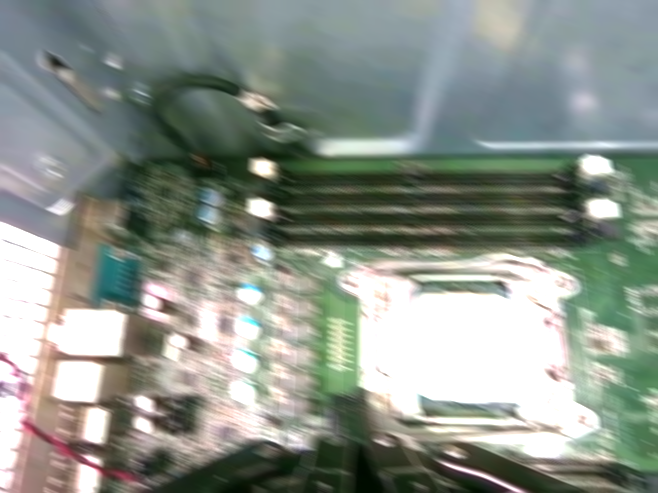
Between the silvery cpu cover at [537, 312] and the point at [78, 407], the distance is 192 mm.
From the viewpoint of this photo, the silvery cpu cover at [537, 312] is 170 mm away.
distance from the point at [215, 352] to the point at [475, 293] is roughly 116 mm
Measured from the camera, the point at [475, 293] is 174 mm away.
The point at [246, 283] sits 188 mm from the camera.
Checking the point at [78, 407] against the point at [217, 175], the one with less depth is the point at [78, 407].
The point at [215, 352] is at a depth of 180 mm.
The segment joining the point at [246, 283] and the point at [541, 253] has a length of 134 mm.
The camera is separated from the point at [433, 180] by 194 mm.
